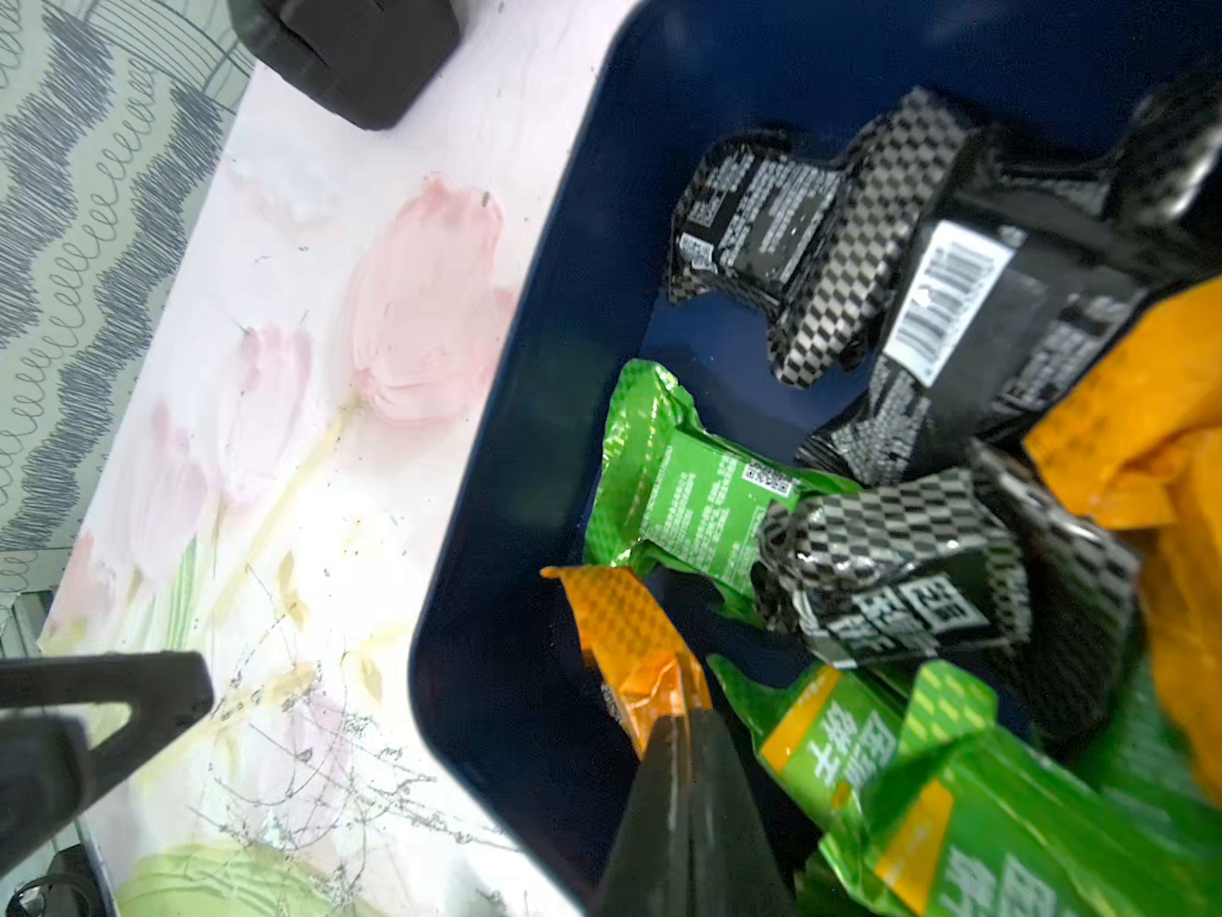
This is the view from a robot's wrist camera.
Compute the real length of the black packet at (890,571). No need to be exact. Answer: Roughly 5 cm.
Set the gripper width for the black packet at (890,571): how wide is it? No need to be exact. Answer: Roughly 4 cm.
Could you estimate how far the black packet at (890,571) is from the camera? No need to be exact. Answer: Roughly 10 cm.
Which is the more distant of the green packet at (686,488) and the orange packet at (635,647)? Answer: The green packet.
